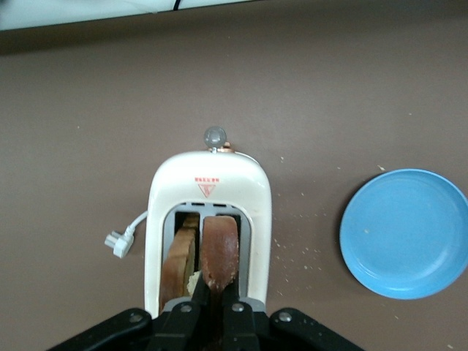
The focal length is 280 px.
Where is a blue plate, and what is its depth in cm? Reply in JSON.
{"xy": [406, 234], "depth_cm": 43.5}
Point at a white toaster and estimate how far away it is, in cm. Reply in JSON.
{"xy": [208, 191], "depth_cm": 28.0}
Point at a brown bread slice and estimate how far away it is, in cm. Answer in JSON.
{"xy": [220, 248], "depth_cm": 14.6}
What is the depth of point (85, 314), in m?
0.459
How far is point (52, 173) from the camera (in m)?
0.442
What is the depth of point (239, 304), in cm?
11.9
